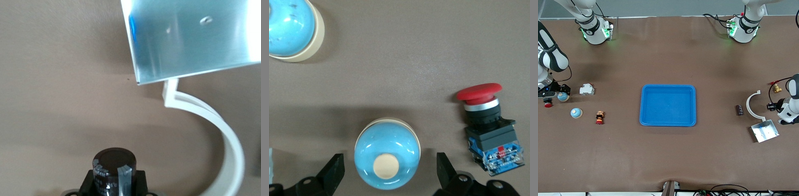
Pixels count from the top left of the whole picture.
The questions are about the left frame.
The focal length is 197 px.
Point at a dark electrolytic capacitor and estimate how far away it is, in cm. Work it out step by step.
Pixel: (113, 186)
Endpoints: (95, 185), (131, 185)
Size in the image = 131 − 95 = 36 px
Real size ≈ 2.4 cm
Distance from the camera = focal length × real size ÷ size in the image = 197 × 2.4 ÷ 36 = 13.1 cm
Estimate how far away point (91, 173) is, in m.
0.152
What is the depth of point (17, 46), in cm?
17.4
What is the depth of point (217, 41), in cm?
13.1
